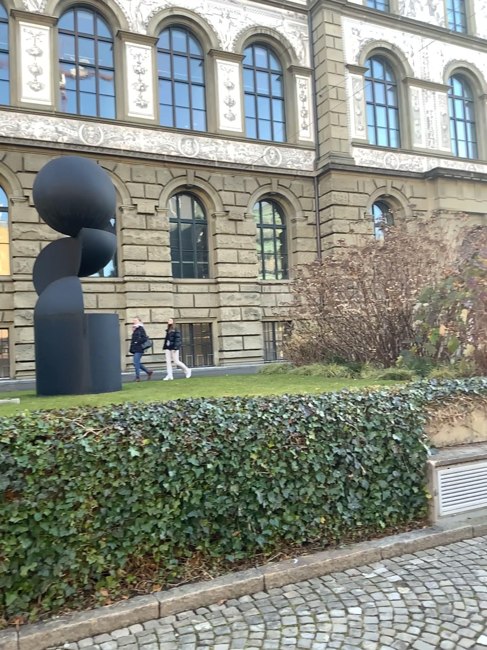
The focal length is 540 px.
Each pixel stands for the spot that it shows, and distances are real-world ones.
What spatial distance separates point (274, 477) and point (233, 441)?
16.7 inches

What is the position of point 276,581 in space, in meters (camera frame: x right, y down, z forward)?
(0.23, 1.77, 3.63)

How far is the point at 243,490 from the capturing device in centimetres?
395

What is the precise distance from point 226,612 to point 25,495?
4.68ft

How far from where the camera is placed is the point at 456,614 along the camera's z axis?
319 centimetres

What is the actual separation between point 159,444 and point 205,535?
2.38ft

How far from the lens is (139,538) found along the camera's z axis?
359 centimetres

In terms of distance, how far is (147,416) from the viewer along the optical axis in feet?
12.6

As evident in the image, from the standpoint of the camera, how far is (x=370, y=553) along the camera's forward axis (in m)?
4.04

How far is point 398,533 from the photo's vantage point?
172 inches

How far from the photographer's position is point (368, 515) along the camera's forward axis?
173 inches

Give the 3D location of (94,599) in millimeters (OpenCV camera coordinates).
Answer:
(-945, 1788, 3428)

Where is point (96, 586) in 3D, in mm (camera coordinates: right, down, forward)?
(-942, 1730, 3475)

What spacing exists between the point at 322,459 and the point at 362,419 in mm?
552

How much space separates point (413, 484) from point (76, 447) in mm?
2845

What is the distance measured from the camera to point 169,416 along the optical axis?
394 centimetres

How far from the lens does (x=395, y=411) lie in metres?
4.69
